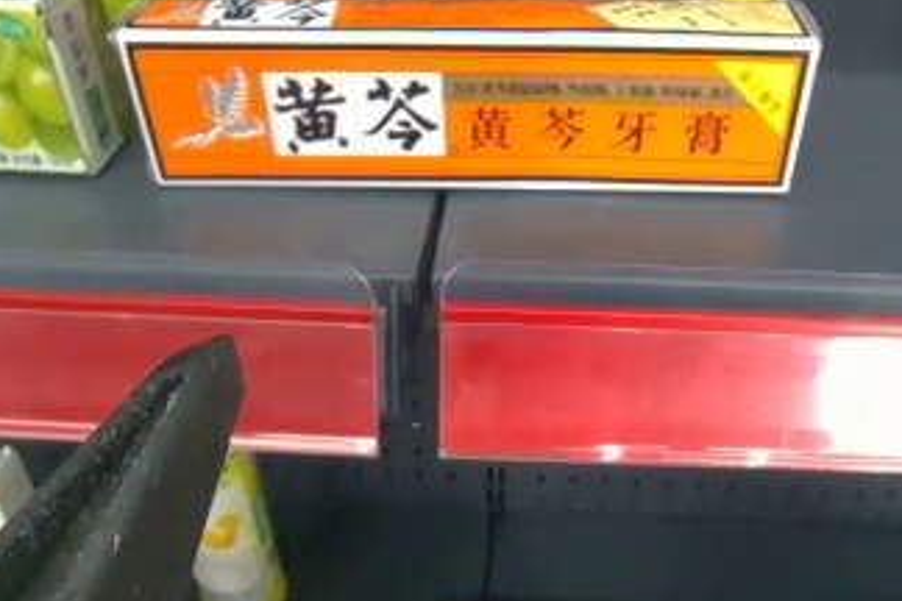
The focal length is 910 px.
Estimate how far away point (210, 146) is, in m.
0.264
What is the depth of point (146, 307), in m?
0.238
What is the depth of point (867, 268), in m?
0.242
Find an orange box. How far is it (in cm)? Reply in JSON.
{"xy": [483, 93], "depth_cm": 25.4}
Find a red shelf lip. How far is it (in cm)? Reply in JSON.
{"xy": [583, 385], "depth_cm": 24.3}
